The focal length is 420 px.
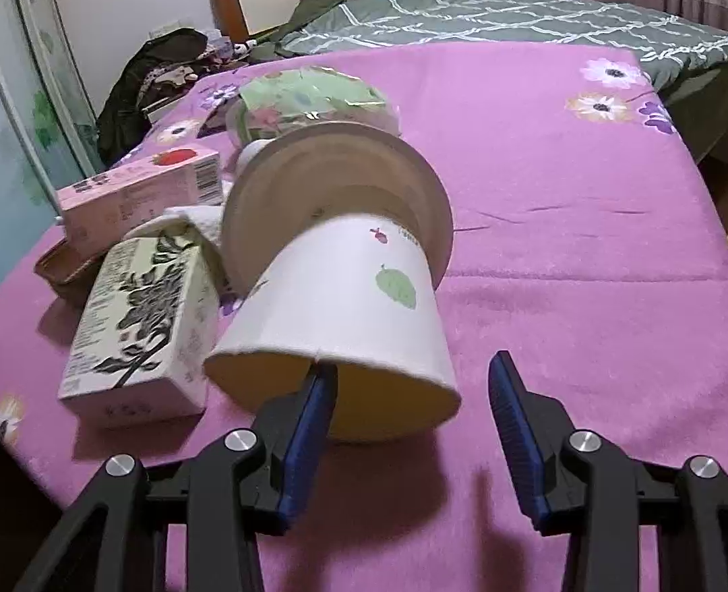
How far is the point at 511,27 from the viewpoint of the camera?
128.3cm

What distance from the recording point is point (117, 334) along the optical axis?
0.586 feet

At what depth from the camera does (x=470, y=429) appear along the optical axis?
14.9 cm

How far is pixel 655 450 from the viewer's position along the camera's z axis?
12.0 cm

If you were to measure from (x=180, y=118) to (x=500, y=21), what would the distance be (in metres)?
1.525

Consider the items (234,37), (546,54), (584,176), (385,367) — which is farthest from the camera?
(234,37)

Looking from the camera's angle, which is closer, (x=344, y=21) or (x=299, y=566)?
(x=299, y=566)

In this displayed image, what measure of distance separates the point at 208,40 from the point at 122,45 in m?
0.543

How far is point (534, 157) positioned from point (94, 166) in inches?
79.44

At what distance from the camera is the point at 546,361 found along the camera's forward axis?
0.161m

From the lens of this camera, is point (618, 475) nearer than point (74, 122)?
Yes

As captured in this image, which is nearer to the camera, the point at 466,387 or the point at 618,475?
the point at 618,475

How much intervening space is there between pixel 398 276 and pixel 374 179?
4.5 cm

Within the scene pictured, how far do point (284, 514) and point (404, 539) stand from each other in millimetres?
78

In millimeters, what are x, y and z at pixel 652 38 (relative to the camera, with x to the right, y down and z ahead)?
(1060, -953, 1039)

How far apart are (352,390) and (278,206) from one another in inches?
3.12

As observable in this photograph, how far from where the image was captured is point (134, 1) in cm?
162.8

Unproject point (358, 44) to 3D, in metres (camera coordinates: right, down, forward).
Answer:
(-0.044, -0.943, 1.365)

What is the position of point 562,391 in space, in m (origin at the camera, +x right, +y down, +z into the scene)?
(0.078, 0.040, 0.150)

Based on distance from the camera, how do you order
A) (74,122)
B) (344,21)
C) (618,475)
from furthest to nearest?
(344,21), (74,122), (618,475)

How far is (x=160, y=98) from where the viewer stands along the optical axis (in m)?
1.727

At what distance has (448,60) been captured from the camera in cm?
42.1

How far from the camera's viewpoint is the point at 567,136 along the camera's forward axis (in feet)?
0.920
